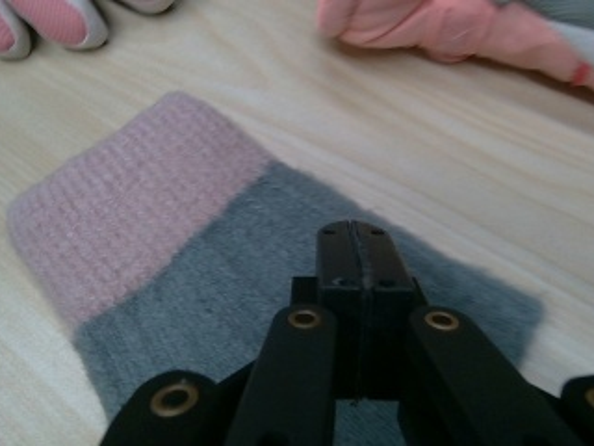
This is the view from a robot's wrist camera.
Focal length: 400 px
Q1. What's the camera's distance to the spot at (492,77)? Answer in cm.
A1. 16.0 cm

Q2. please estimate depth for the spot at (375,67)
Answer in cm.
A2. 16.7 cm

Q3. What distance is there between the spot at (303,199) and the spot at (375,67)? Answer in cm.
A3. 6.7 cm

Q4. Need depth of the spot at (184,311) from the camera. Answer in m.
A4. 0.114 m

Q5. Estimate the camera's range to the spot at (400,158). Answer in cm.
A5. 14.9 cm

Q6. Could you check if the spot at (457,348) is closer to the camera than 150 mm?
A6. Yes

